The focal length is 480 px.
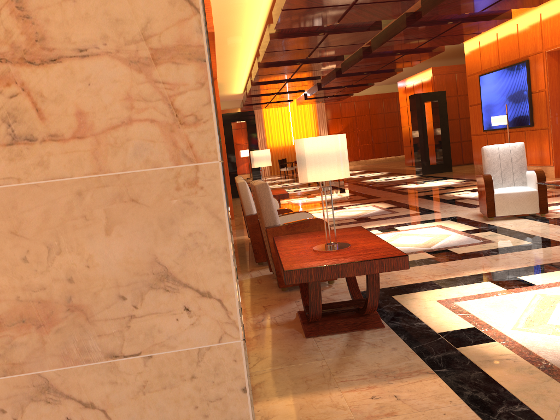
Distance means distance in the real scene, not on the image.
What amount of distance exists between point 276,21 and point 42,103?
22.4 ft

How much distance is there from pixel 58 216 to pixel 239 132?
24.4m

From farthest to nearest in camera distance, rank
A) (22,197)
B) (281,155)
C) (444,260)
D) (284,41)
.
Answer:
1. (281,155)
2. (284,41)
3. (444,260)
4. (22,197)

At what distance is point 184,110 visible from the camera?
5.04 feet

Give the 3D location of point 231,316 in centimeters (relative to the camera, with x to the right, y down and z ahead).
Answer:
(-16, 42, 160)

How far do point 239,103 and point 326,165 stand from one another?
2319 centimetres

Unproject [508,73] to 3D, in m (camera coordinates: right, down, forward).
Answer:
(5.31, -2.72, 11.26)

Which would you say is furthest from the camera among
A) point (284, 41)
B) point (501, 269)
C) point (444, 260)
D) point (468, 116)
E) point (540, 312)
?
point (468, 116)

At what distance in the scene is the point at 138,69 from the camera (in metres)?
1.51

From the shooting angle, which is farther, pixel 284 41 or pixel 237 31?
pixel 237 31

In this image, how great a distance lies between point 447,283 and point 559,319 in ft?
3.37

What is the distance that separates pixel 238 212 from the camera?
10.6 m

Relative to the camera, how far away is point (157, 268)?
61.4 inches

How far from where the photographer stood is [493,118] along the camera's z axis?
10109mm

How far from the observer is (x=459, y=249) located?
5004 millimetres

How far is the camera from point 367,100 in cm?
2636

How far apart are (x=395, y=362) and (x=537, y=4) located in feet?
27.3

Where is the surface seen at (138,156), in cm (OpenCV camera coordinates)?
(-45, -11, 153)

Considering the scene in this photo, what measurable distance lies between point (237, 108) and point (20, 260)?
968 inches

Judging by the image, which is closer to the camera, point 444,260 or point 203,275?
point 203,275

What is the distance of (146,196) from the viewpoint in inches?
60.7

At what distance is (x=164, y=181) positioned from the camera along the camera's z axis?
1.54m

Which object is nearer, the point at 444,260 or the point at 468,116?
the point at 444,260
